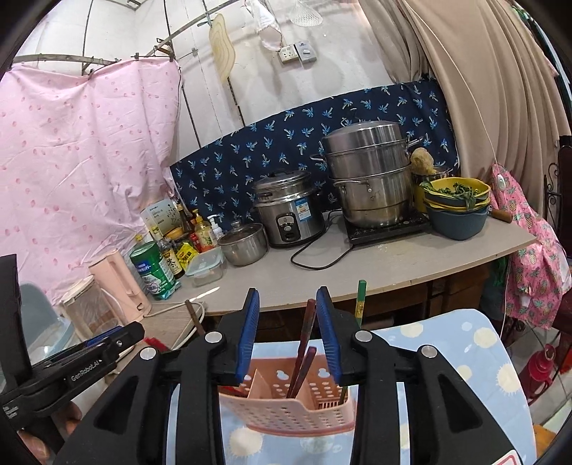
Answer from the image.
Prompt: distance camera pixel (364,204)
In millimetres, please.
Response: Approximately 636 millimetres.

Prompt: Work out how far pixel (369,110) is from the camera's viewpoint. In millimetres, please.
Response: I'd say 807 millimetres.

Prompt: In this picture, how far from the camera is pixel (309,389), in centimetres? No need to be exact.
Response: I'd say 26 centimetres.

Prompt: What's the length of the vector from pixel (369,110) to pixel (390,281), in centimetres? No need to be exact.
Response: That's roughly 75 centimetres.

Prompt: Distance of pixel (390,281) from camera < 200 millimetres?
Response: no

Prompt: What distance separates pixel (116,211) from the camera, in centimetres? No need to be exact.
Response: It's roughly 72 centimetres from the lens.

